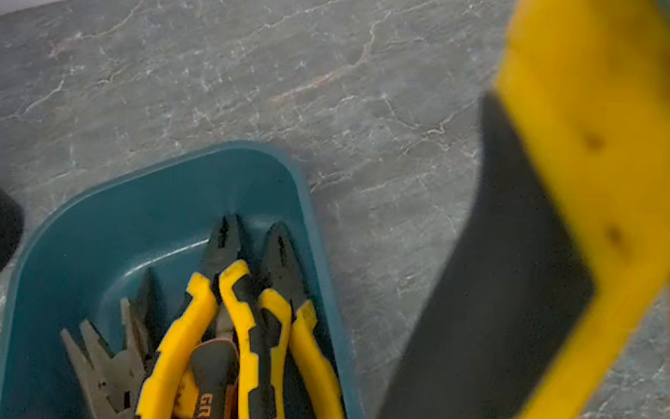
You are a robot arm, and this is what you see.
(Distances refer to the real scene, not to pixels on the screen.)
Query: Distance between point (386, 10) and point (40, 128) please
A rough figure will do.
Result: I get 30 cm.
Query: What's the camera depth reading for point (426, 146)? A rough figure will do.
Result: I'd estimate 39 cm.
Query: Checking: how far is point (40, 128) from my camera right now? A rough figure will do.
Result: It's roughly 49 cm from the lens.
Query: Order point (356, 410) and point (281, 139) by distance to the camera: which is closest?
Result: Point (356, 410), I think.
